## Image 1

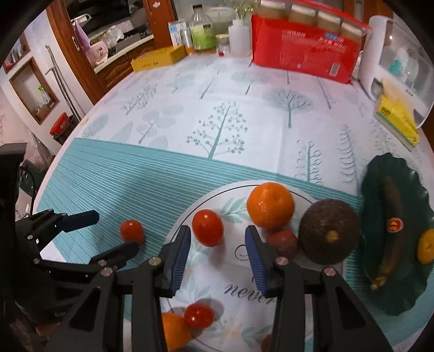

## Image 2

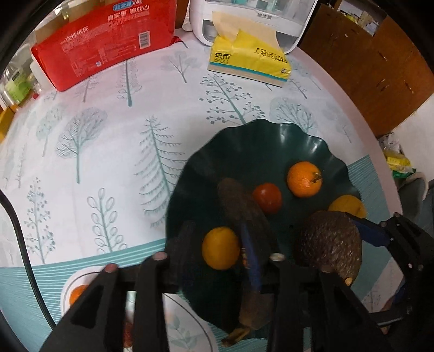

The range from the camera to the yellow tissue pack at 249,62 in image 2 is 8.1 in.
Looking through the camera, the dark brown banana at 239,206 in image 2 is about 5.1 in away.
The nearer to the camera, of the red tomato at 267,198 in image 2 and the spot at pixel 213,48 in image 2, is the red tomato at 267,198 in image 2.
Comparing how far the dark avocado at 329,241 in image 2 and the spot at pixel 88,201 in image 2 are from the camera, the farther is the spot at pixel 88,201 in image 2.
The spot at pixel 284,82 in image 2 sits 9.0 in from the camera.
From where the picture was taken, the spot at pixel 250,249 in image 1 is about 4.1 in away.
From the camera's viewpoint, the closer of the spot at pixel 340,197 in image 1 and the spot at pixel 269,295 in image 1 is the spot at pixel 269,295 in image 1.
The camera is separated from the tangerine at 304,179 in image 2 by 5.8 in.
